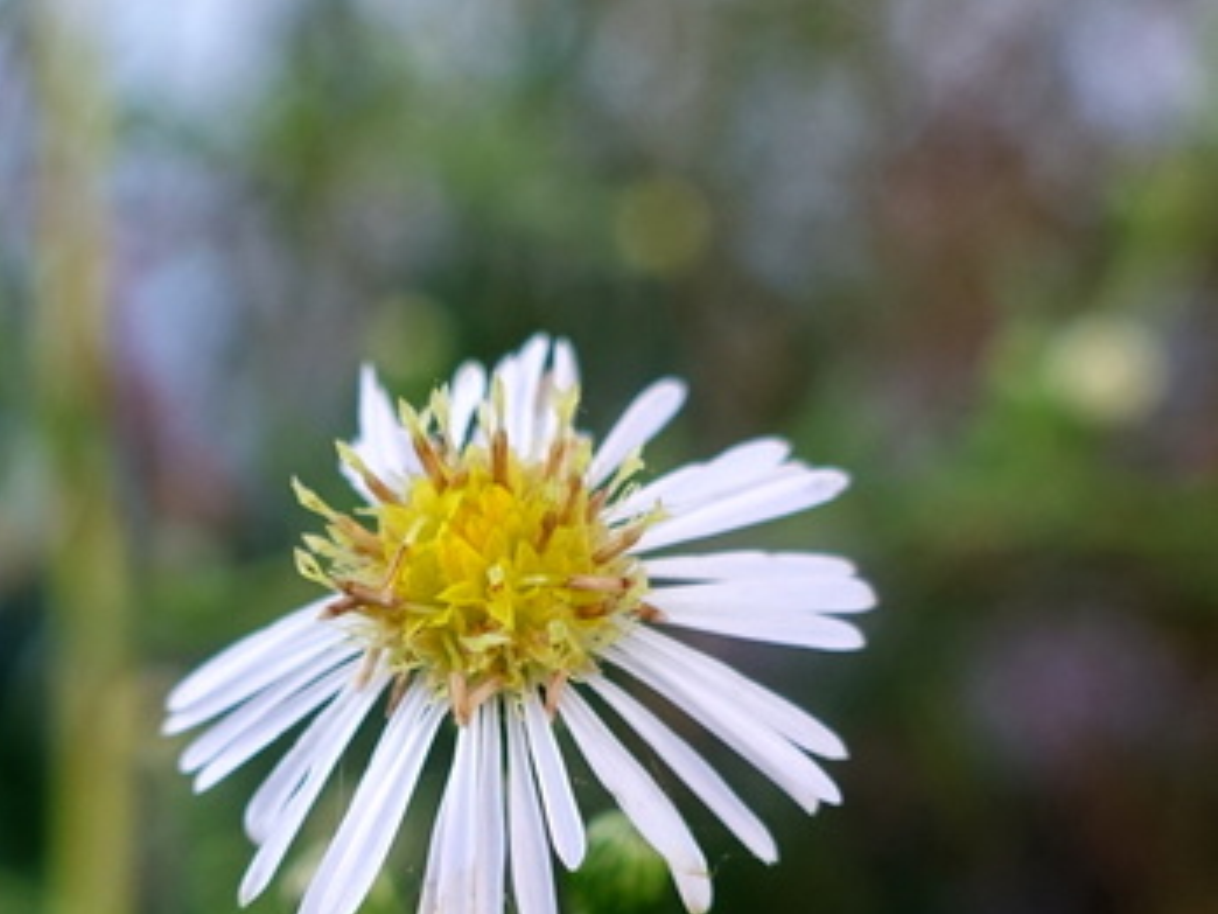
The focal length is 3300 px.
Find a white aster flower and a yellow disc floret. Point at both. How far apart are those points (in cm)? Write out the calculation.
White aster flower: at (523, 653), depth: about 9.3 cm
Yellow disc floret: at (484, 558), depth: about 9.4 cm
Gap in the image plane: about 0.3 cm
Depth gap = 9.4 - 9.3 = 0.1 cm
Straight-line distance = sqrt(gap in the image plane^2 + depth gap^2) = sqrt(0.3^2 + 0.1^2) = 0.3 cm
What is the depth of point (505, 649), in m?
0.093
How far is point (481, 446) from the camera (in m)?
0.099
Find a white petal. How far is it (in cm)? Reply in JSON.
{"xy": [530, 852], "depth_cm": 8.5}
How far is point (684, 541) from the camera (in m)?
0.092
